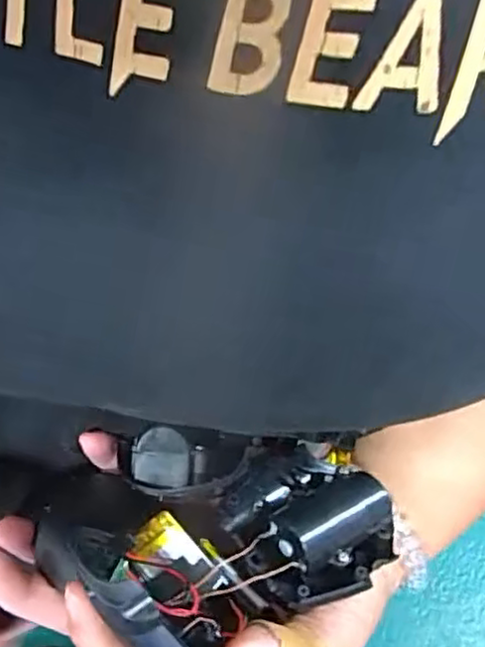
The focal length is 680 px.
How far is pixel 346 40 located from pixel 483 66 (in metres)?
0.02

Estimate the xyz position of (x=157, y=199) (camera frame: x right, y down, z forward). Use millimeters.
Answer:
(-17, -24, 141)

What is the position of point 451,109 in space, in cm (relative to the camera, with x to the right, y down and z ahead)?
(3.5, -3.5, 12.6)

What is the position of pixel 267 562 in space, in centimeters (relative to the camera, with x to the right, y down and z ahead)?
(0.8, 7.9, 21.3)

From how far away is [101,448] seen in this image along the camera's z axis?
0.25 m

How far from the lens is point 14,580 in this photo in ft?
0.69

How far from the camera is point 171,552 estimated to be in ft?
0.68

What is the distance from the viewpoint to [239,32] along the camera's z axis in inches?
4.84

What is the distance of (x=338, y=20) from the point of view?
0.395ft

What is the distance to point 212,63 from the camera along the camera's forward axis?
0.410 feet

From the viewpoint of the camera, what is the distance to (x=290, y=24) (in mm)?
121

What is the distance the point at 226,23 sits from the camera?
0.402 ft

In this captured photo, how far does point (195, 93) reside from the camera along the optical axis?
0.417 feet

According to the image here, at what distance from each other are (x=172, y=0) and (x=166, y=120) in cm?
1.8
